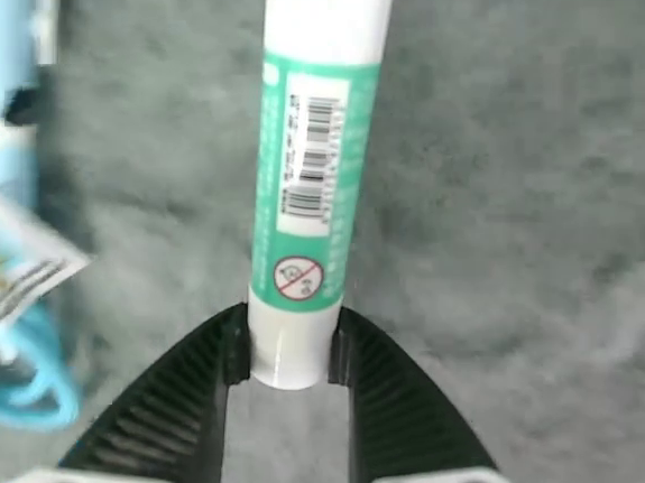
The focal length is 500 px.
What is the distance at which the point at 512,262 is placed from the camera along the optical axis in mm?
131

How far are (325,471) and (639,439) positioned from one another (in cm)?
10.0

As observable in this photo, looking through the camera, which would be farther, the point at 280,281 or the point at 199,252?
the point at 199,252

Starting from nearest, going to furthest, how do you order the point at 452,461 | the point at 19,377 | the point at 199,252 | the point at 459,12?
the point at 452,461
the point at 459,12
the point at 199,252
the point at 19,377

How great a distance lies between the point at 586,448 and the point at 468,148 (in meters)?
0.109

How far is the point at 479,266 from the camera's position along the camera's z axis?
0.132m

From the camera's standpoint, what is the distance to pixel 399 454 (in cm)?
8.5

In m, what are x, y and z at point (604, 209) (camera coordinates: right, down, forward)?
(0.068, -0.008, 0.123)

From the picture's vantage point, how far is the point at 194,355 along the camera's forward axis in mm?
106

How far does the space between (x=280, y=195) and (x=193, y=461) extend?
0.048 metres

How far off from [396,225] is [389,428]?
5.3 centimetres

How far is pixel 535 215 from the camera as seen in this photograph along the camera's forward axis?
0.124 meters

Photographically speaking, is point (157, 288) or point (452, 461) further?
point (157, 288)

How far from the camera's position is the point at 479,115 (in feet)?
0.374

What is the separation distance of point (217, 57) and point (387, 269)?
0.218ft

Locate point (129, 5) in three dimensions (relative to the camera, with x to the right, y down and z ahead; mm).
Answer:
(-40, -50, 107)

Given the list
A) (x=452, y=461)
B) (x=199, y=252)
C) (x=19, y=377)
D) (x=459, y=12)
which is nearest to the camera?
(x=452, y=461)

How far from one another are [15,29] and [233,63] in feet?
0.145

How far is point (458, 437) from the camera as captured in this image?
8.7 centimetres

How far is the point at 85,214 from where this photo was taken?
13.1cm

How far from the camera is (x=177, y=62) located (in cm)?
11.2

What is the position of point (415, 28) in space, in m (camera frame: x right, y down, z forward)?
(0.019, -0.044, 0.106)

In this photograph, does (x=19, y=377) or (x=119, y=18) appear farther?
(x=19, y=377)
